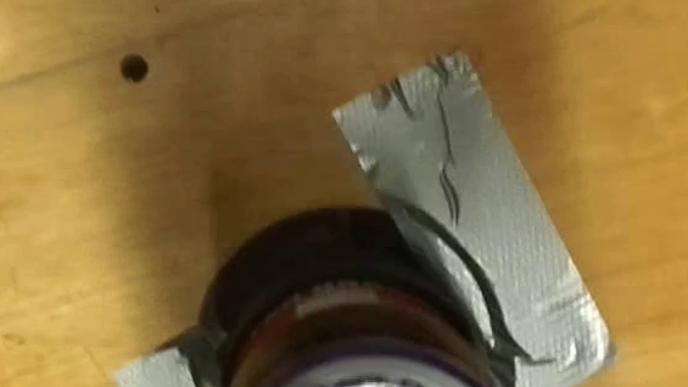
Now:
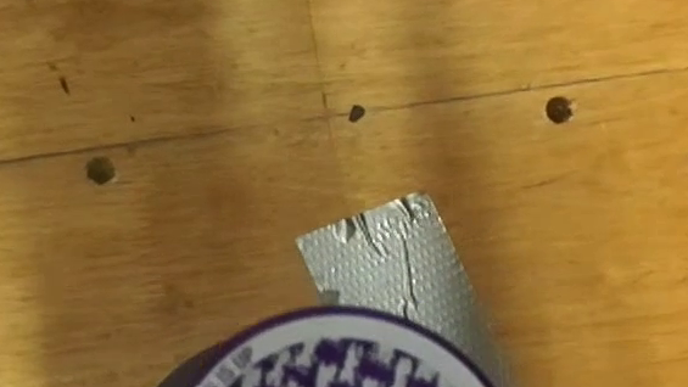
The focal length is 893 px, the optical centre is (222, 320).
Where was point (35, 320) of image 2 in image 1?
[100, 223]
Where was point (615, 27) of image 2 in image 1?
out of view
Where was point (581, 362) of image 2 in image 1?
[617, 200]
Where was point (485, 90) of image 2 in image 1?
out of view
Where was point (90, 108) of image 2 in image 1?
[113, 3]
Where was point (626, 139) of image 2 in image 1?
out of view
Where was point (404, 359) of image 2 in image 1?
moved
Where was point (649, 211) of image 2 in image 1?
out of view
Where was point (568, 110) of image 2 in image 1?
out of view
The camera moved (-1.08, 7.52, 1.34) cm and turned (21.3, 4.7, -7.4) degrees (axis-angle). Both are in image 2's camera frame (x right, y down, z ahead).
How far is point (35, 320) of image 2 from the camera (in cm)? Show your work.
In image 1: (100, 223)
Lens distortion: small
Without the rotation = (100, 223) rotated by (-21.3, -4.7, 7.4) degrees = (11, 540)
Shift in y = 540 - 320 = 220 px
Pixels from centre = 540 - 320 = 220 px
Depth = (focal length × move down - pixels from centre × move ahead) / shift = (893 × 7.52 - 220 × 1.34) / 220 = (6715.36 - 294.8) / 220 = 6420.56 / 220 = 29.2 cm
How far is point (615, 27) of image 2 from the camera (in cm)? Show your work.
In image 1: out of view, so can't triangulate
Estimated depth ≈ 30.6 cm
